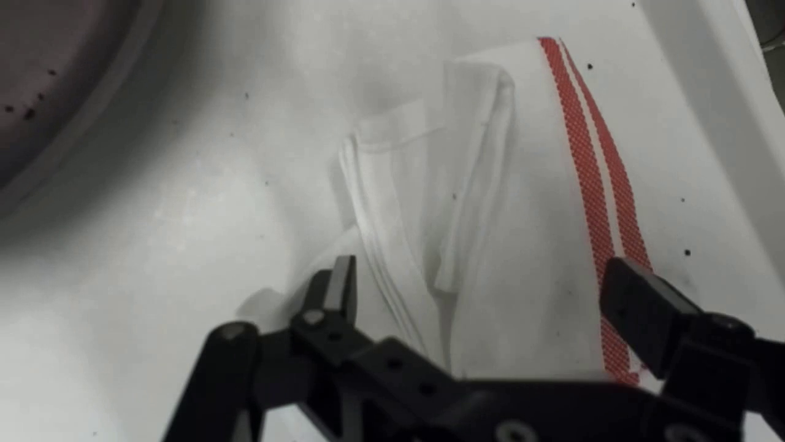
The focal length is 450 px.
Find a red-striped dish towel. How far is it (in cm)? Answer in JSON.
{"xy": [494, 197], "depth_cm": 17.5}
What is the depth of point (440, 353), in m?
0.18
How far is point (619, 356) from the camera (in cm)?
18.4
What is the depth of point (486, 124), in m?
0.17
